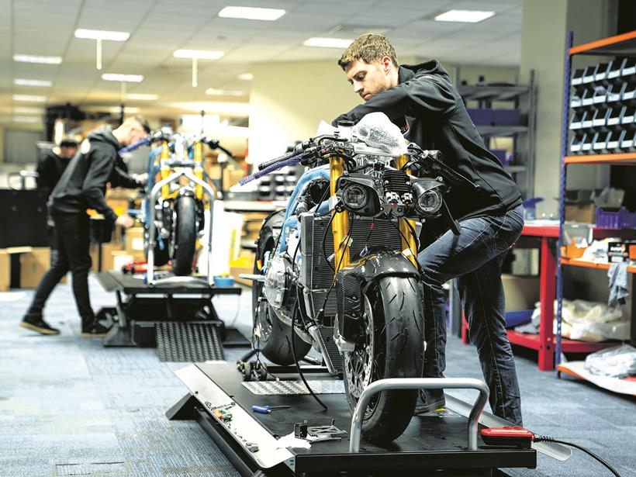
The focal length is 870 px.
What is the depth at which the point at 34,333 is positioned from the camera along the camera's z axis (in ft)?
21.1

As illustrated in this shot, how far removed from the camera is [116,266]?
10.9 m

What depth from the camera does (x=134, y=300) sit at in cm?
608

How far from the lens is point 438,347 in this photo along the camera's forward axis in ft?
10.2

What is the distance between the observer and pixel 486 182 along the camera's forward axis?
2.95 meters

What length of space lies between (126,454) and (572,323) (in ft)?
10.4

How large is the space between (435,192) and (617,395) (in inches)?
101

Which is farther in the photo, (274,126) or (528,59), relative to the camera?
(274,126)

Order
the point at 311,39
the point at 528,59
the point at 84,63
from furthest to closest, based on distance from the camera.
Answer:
the point at 84,63 > the point at 311,39 > the point at 528,59

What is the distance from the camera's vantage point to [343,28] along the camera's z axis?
36.8 feet

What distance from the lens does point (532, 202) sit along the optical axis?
20.6 feet

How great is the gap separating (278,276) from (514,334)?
2894 millimetres

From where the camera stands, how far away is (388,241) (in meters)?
2.72

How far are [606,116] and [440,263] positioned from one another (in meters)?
2.38

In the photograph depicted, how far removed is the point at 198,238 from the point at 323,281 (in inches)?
127

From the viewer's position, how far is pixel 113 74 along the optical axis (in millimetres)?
15711

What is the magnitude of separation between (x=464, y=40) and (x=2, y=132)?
815 inches

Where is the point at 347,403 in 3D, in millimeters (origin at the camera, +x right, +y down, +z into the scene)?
(102, 579, 3066)

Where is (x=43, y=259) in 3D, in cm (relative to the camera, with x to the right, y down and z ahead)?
(-321, 24, 1022)

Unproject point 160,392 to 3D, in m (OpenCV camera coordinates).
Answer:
(-0.79, 0.77, 4.39)

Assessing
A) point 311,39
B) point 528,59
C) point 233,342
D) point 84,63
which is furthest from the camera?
point 84,63

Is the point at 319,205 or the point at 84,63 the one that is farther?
the point at 84,63

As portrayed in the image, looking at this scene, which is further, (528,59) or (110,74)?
(110,74)
